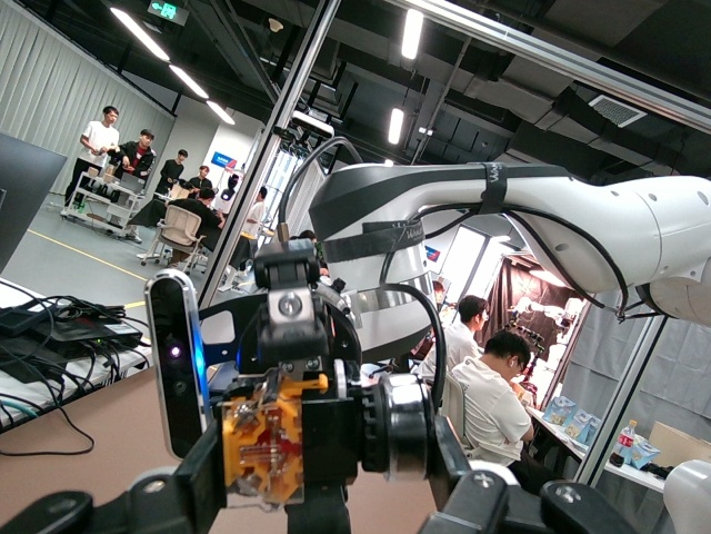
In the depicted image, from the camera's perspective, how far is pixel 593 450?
120.2 cm

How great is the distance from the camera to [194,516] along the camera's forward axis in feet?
0.382

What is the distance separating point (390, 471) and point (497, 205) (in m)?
0.320

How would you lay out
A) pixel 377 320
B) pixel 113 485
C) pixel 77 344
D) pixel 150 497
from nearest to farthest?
pixel 150 497
pixel 377 320
pixel 113 485
pixel 77 344

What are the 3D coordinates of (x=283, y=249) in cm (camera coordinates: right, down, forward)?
(-2.7, -0.8, 15.6)

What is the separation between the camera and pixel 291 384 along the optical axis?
0.430ft

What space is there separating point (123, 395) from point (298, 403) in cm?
94.4

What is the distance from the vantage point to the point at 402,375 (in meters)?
0.141

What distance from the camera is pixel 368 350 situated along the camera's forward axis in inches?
14.31

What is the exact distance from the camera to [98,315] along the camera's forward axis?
3.561ft

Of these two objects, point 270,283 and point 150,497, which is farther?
point 270,283

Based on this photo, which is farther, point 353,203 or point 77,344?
point 77,344

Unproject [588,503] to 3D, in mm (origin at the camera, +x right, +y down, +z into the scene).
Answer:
(53, 54, 99)

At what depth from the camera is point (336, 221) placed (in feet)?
1.224

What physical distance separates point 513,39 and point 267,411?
1307mm

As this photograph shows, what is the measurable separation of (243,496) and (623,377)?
4.519 ft

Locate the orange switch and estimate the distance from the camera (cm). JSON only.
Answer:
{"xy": [262, 446], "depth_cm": 12.4}

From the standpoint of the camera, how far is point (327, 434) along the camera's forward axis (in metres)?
0.127
